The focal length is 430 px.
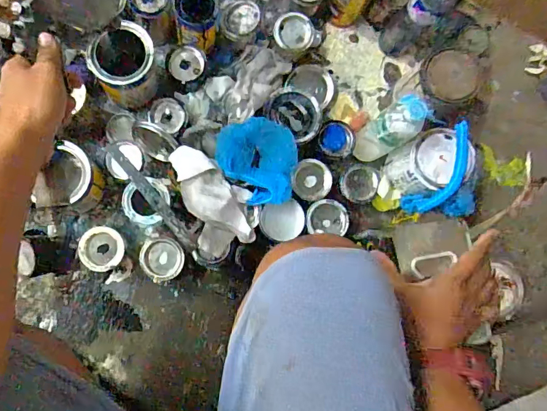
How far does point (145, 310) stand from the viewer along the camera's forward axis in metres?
0.748

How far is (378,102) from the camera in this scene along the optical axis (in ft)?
2.877

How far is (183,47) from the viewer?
0.737m

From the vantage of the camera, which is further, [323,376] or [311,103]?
[311,103]

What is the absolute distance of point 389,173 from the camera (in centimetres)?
81.2

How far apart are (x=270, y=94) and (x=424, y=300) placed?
398mm

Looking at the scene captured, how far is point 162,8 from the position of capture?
2.343 feet

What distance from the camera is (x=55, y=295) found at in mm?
724

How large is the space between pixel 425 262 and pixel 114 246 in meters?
0.477

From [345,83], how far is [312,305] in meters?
0.607

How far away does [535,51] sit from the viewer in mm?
919

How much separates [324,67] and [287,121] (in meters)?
0.206

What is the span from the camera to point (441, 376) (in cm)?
49.4

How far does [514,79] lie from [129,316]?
912mm

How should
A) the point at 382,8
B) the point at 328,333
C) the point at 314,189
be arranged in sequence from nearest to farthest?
the point at 328,333
the point at 314,189
the point at 382,8

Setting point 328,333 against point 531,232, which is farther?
point 531,232

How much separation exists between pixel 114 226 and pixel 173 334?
224 mm

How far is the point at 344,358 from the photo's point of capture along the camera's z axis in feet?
1.131

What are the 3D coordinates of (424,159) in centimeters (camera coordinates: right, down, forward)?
(24.2, -7.6, 73.8)

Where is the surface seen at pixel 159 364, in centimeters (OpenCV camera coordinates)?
(-20.4, 28.4, 73.8)

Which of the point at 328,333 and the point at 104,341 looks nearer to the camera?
the point at 328,333

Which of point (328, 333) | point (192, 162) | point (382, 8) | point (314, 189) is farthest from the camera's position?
point (382, 8)

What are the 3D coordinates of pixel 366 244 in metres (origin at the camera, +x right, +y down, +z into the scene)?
(0.144, 0.062, 0.699)
